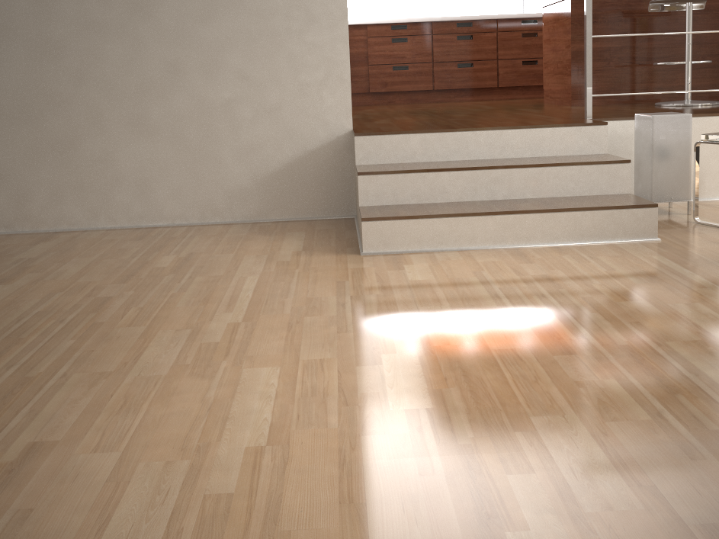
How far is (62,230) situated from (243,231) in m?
0.96

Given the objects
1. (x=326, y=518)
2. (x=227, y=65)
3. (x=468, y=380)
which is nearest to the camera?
(x=326, y=518)

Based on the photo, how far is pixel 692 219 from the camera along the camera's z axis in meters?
3.07

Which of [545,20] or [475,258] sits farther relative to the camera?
[545,20]

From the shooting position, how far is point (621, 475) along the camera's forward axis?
1.24 meters

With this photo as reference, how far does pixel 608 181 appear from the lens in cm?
293

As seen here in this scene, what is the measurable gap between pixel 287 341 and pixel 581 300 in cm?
91

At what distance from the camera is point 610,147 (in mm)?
3387

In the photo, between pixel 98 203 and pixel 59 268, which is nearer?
pixel 59 268

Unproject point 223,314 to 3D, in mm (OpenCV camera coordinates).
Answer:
(-421, 134, 2106)

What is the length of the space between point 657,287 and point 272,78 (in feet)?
6.57

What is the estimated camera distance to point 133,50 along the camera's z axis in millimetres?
3161

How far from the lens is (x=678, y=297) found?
6.85 ft

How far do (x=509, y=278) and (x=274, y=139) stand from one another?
1518mm

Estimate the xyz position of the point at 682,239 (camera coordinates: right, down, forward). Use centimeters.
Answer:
(132, -13, 275)

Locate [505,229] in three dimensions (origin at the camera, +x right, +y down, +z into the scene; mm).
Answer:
(591, -162, 2711)

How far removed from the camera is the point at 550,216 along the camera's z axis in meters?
2.70

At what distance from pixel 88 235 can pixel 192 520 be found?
7.96 feet

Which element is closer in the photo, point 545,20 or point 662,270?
point 662,270

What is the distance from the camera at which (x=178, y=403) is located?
1.56m

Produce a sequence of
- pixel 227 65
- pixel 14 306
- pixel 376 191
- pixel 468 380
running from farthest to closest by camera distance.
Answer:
pixel 227 65
pixel 376 191
pixel 14 306
pixel 468 380

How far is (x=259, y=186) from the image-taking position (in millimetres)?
3372

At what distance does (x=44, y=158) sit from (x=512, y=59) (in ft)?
14.4
